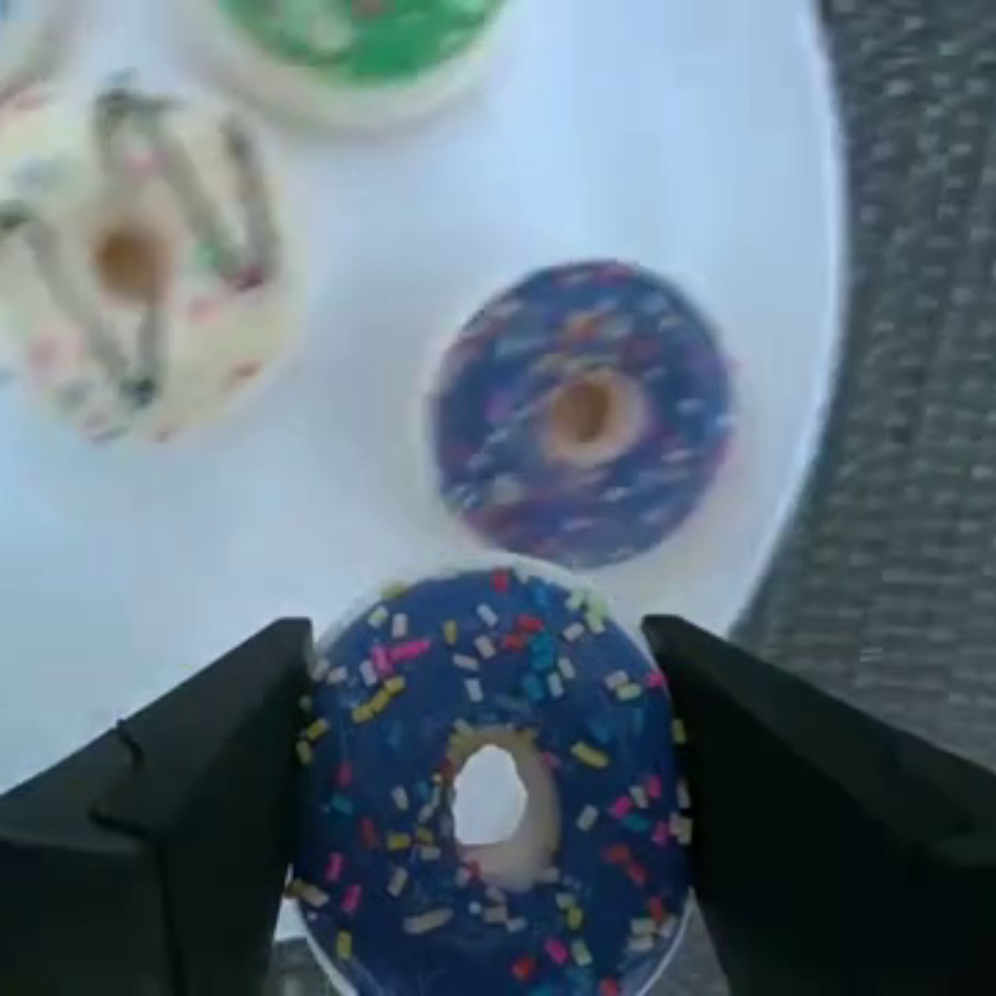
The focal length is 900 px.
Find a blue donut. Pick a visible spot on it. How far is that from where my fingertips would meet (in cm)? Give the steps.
Where the fingertips would meet: pixel (485, 665), depth ≈ 11.0 cm
Blue donut: pixel (485, 651), depth ≈ 8.4 cm
Forward = object depth - fingertip depth = 8.4 - 11.0 = -2.6 cm
Right of the fingertips ≈ -0.2 cm
Down from the fingertips ≈ -0.6 cm
Total distance = √(forward² + right² + down²) = √((-2.6)² + (-0.2)² + (-0.6)²) = 2.7 cm
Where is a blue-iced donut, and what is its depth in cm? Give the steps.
Location: (582, 397)
Edge pixels: (449, 347), (709, 477)
Size in the image = √((709 - 449)² + (477 - 347)²) = 291 px
True size ≈ 4.5 cm
Depth = focal length × true size / size in the image = 900 × 4.5 / 291 = 13.9 cm
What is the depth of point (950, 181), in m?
0.15
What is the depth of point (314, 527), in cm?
14.3
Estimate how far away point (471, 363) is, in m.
0.13
